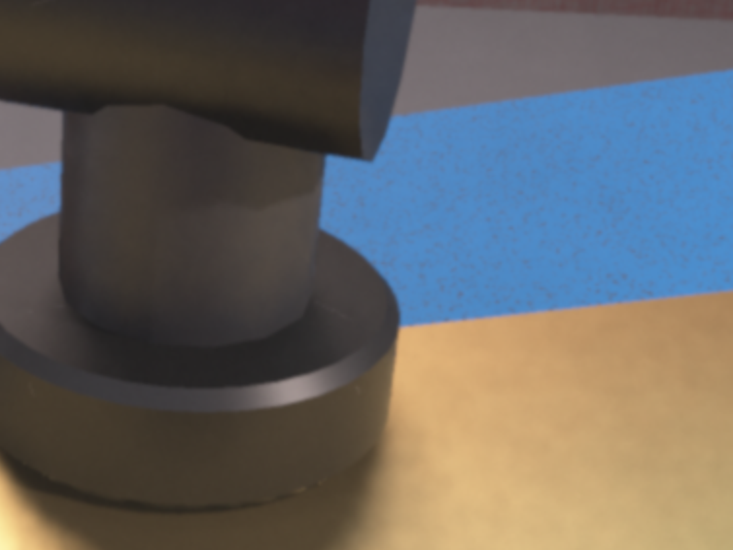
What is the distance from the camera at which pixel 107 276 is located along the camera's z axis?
45.2 cm

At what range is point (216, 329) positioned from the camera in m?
0.455

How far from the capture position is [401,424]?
500mm

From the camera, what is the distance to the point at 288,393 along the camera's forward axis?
17.53 inches

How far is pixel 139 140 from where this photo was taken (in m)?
0.432

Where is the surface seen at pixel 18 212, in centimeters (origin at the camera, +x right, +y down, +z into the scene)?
(-11.5, -2.0, 59.6)

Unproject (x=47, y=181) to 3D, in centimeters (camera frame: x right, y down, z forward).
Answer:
(-11.0, -3.2, 61.9)

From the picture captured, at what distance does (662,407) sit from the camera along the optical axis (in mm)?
523

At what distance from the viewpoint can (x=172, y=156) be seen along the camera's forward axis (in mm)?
432

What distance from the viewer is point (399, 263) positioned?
0.591 meters

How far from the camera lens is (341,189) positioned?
63.8 cm
